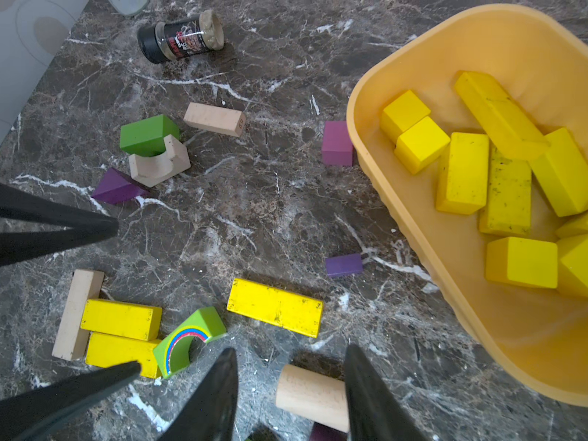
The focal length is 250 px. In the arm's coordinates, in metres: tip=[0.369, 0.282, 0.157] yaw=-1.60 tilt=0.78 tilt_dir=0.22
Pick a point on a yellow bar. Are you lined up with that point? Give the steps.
Yellow bar: at (293, 311)
Spot straight below the gripper: (327, 322)
Error right in the picture: about -0.029 m
Error up in the picture: about 0.009 m
Picture right, in the arm's axes = (cos(yaw), sin(yaw)) = (cos(-1.60), sin(-1.60)) = (-0.029, -1.000)
Picture up, in the arm's axes = (-sin(yaw), cos(yaw)) = (1.000, -0.029)
Move = error right * picture right + error up * picture up = -0.029 * (-0.029, -1.000) + 0.009 * (1.000, -0.029) = (0.010, 0.029) m
Goal = tip + move = (0.369, 0.282) + (0.010, 0.029) = (0.379, 0.311) m
Distance to move = sqrt(0.010^2 + 0.029^2) = 0.031 m
Lined up (within 0.02 m)? 0.031 >= 0.02, so no
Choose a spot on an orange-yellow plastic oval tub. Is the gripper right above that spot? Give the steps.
Orange-yellow plastic oval tub: at (567, 345)
Spot straight below the gripper: (327, 322)
Error right in the picture: about 0.170 m
Error up in the picture: about -0.008 m
Picture right, in the arm's axes = (cos(yaw), sin(yaw)) = (cos(-1.60), sin(-1.60)) = (-0.029, -1.000)
Picture up, in the arm's axes = (-sin(yaw), cos(yaw)) = (1.000, -0.029)
Move = error right * picture right + error up * picture up = 0.170 * (-0.029, -1.000) + (-0.008) * (1.000, -0.029) = (-0.013, -0.170) m
Goal = tip + move = (0.369, 0.282) + (-0.013, -0.170) = (0.356, 0.112) m
Distance to move = sqrt((-0.013)^2 + (-0.170)^2) = 0.170 m
Lined up (within 0.02 m)? 0.170 >= 0.02, so no
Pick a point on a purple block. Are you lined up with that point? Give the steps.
Purple block: at (337, 147)
Spot straight below the gripper: (327, 322)
Error right in the picture: about 0.017 m
Error up in the picture: about 0.148 m
Picture right, in the arm's axes = (cos(yaw), sin(yaw)) = (cos(-1.60), sin(-1.60)) = (-0.029, -1.000)
Picture up, in the arm's axes = (-sin(yaw), cos(yaw)) = (1.000, -0.029)
Move = error right * picture right + error up * picture up = 0.017 * (-0.029, -1.000) + 0.148 * (1.000, -0.029) = (0.148, -0.021) m
Goal = tip + move = (0.369, 0.282) + (0.148, -0.021) = (0.517, 0.261) m
Distance to move = sqrt(0.148^2 + (-0.021)^2) = 0.149 m
Lined up (within 0.02 m)? 0.149 >= 0.02, so no
